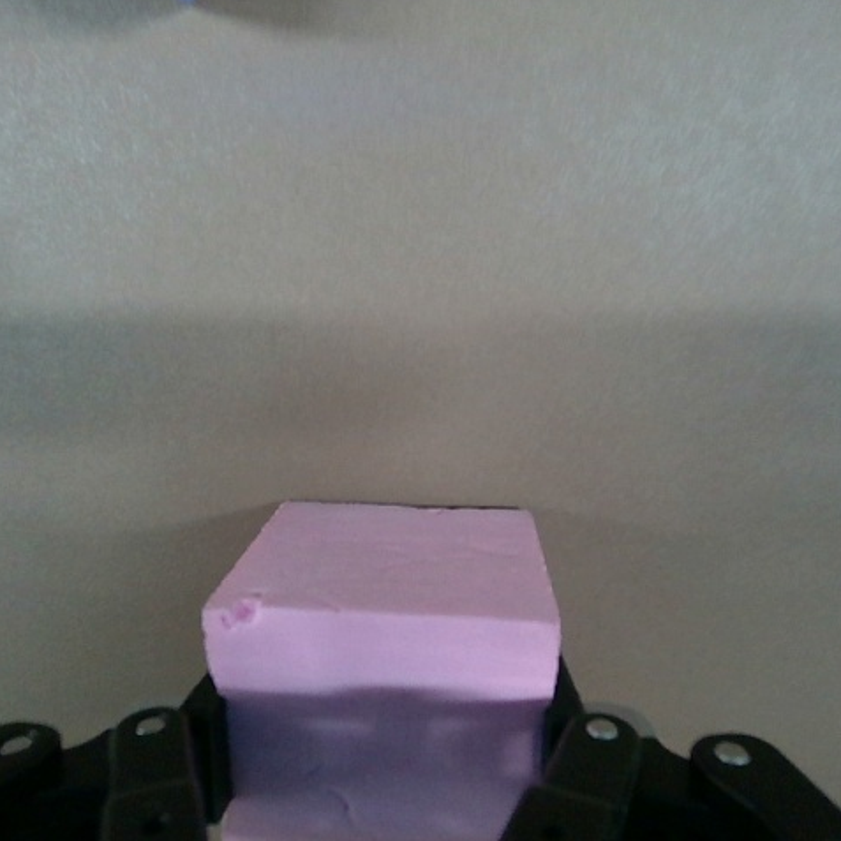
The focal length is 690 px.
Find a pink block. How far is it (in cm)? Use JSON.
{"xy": [385, 637], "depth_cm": 11.5}
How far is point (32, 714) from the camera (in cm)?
18.9
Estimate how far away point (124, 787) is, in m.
0.092
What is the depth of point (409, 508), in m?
0.165
